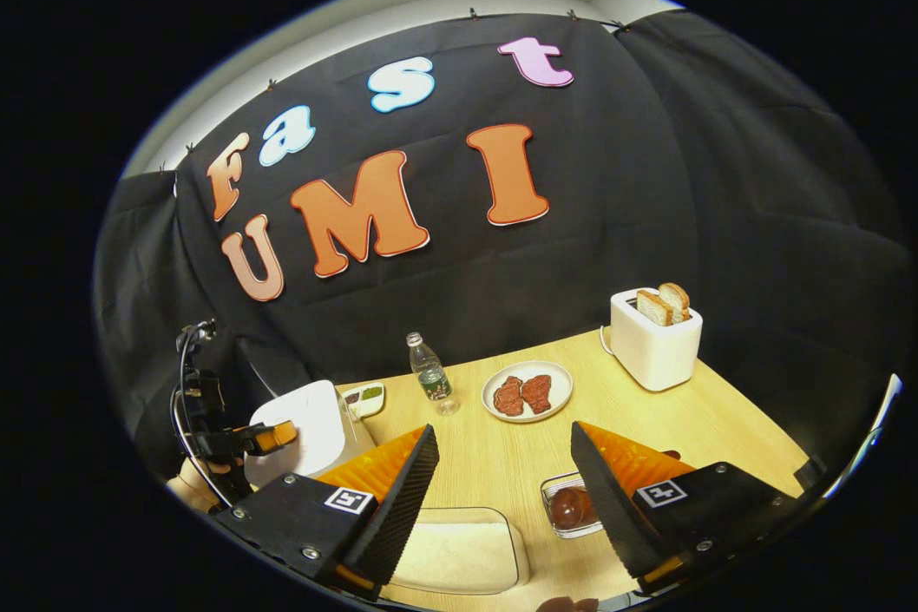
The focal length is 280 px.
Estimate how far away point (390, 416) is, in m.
0.605
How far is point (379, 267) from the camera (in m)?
0.683
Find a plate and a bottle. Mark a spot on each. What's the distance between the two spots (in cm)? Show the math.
Plate: at (524, 370), depth: about 65.3 cm
Bottle: at (428, 370), depth: about 53.4 cm
Offset across the image: about 20.6 cm
Depth offset = 65.3 - 53.4 = 11.9 cm
Total distance = sqrt(offset across the image^2 + depth offset^2) = sqrt(20.6^2 + 11.9^2) = 23.8 cm
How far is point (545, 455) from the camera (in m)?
0.397
